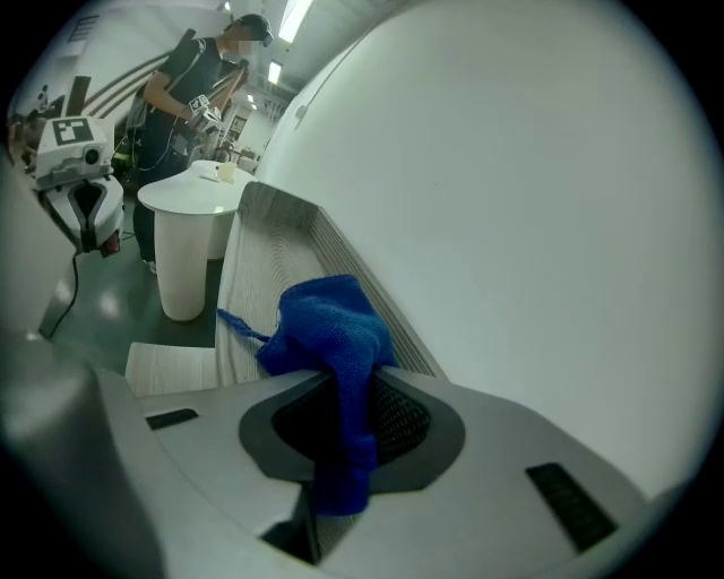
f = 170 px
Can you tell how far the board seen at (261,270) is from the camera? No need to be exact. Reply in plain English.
17 cm.
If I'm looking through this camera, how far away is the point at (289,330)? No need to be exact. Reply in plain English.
I'd estimate 10 cm.
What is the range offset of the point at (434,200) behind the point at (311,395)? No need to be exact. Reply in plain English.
Around 7 cm deeper.
